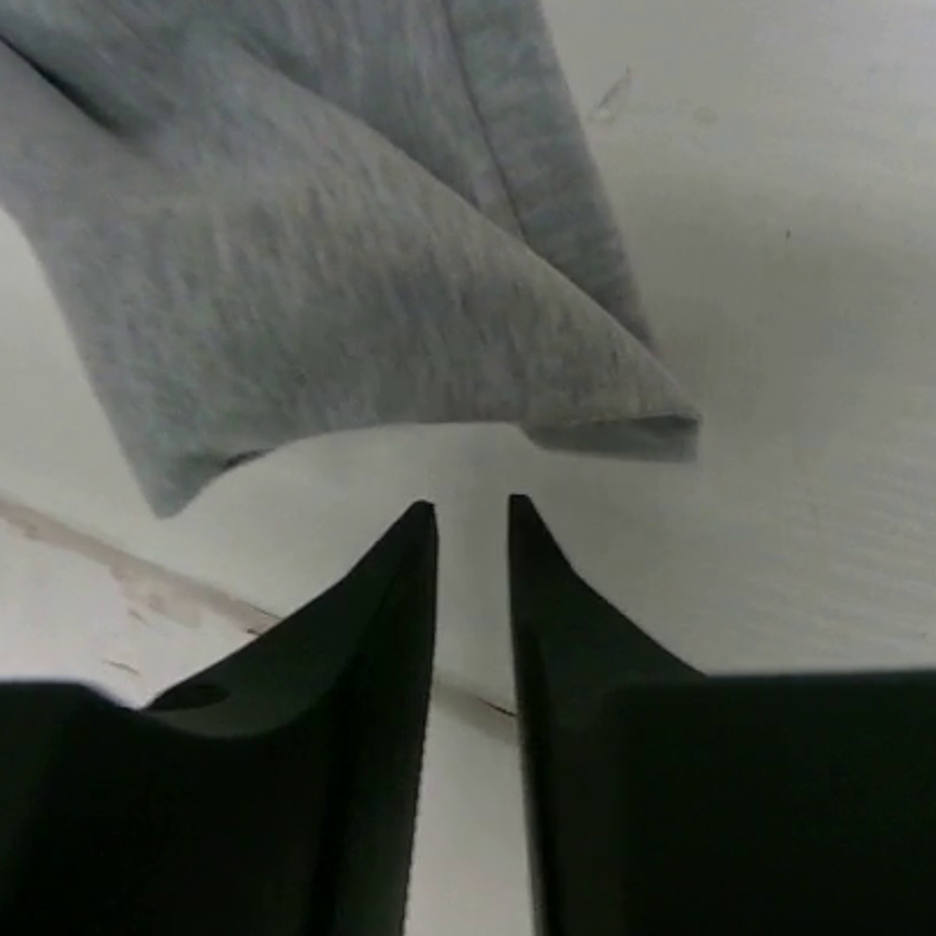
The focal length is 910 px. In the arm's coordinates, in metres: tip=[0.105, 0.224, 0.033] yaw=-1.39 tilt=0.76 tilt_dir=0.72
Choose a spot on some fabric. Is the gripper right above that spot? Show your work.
Fabric: at (248, 75)
Spot straight below the gripper: (515, 487)
Gap right in the image ≈ -0.045 m
Gap up in the image ≈ 0.072 m
Image right, in the arm's axes = (cos(yaw), sin(yaw)) = (cos(-1.39), sin(-1.39)) = (0.180, -0.984)
Image up, in the arm's axes = (-sin(yaw), cos(yaw)) = (0.984, 0.180)
Move = gap right × image right + gap up × image up = -0.045 × (0.180, -0.984) + 0.072 × (0.984, 0.180) = (0.063, 0.057) m
Goal = tip + move = (0.105, 0.224) + (0.063, 0.057) = (0.168, 0.281) m
Length of the move = √(0.063² + 0.057²) = 0.085 m
Lined up (within 0.02 m)? 0.085 ≥ 0.02, so no
